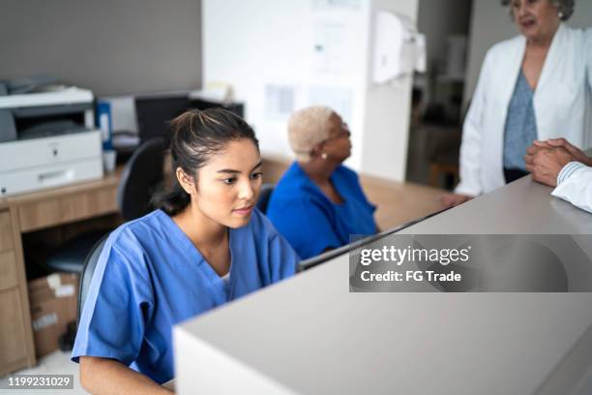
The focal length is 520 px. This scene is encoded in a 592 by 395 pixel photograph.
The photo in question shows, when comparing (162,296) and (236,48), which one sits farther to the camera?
(236,48)

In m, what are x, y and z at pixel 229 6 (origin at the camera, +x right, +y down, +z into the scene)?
(-0.42, -1.22, 3.29)

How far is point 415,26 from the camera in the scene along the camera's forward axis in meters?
2.69

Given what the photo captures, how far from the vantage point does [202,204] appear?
3.87 ft

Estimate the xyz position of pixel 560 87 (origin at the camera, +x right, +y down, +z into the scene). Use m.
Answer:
(0.91, -0.38, 1.77)

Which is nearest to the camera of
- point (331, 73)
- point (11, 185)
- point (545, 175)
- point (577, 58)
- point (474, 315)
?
point (474, 315)

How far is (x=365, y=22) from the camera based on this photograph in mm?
2629

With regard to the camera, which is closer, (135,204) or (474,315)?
(474,315)

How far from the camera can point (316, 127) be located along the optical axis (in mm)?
1798

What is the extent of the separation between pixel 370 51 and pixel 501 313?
2292mm

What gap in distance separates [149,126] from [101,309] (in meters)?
2.24

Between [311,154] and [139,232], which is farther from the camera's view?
[311,154]

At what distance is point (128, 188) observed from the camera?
237 cm

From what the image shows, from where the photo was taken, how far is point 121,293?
3.46ft

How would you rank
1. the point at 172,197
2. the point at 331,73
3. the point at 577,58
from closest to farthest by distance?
the point at 172,197 < the point at 577,58 < the point at 331,73

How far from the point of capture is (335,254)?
651mm

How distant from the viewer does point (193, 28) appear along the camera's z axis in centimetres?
347

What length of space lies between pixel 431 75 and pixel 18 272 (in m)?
4.30

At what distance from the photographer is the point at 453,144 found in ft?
14.0

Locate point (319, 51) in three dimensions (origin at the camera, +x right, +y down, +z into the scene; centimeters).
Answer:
(13, -80, 284)

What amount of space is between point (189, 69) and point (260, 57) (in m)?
0.62

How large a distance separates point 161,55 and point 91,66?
50 cm

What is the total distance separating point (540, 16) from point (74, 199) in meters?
2.11
